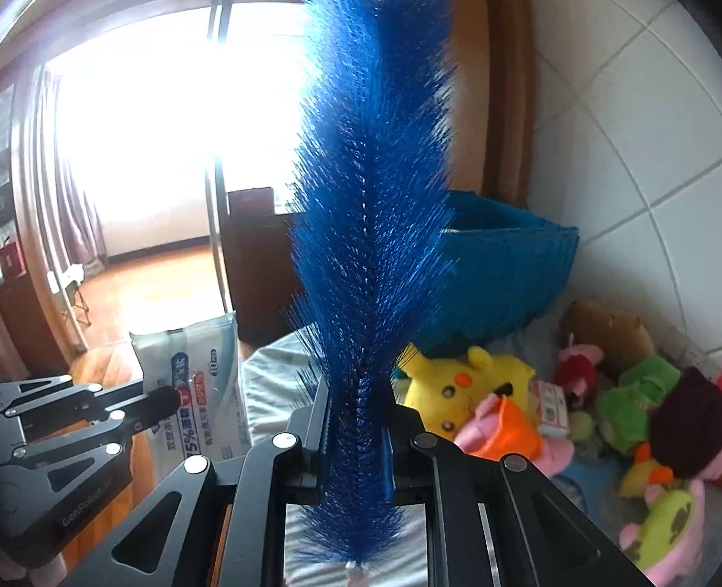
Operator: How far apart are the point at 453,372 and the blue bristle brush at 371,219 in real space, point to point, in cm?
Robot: About 36.7 cm
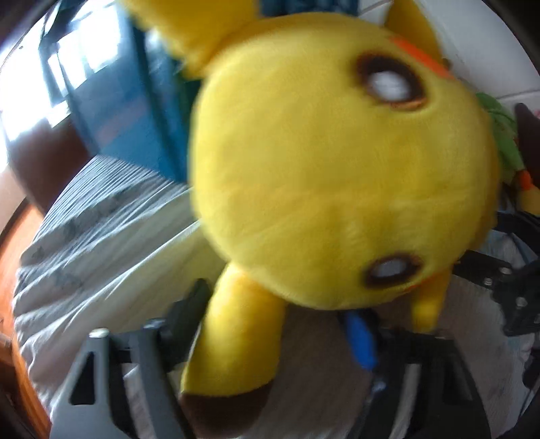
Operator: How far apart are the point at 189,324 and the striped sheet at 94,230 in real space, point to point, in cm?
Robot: About 16.9 cm
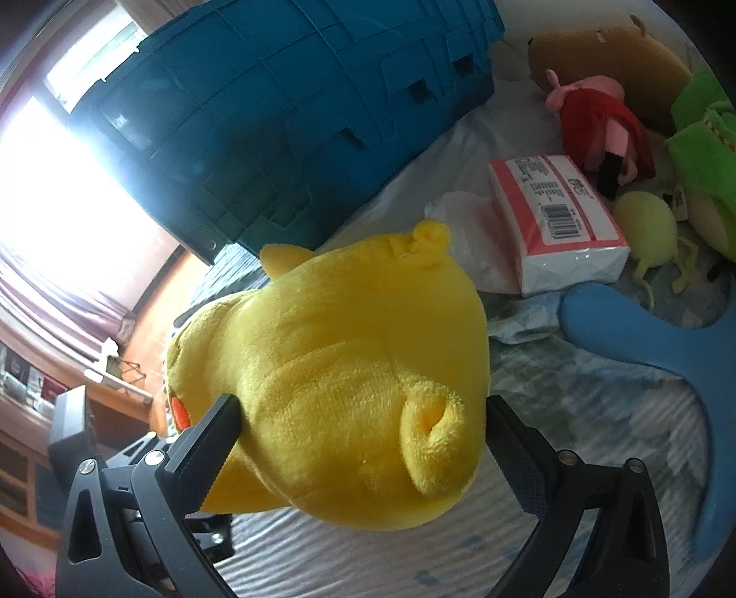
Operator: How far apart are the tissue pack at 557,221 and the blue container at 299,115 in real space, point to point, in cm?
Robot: About 21.0 cm
